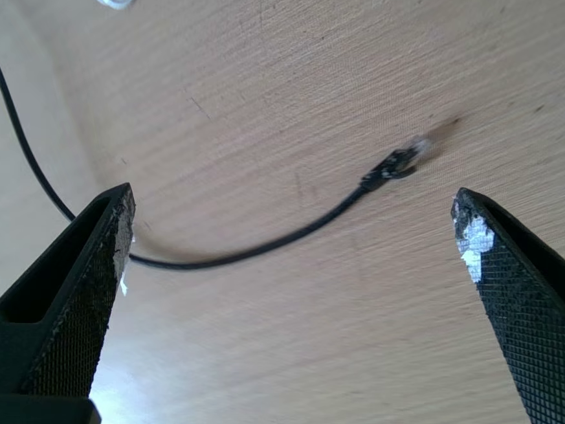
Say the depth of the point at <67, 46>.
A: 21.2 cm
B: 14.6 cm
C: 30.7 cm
C
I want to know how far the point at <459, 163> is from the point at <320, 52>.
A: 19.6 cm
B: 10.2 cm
B
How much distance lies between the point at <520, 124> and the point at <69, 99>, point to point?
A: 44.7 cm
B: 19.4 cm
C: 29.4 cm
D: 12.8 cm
C
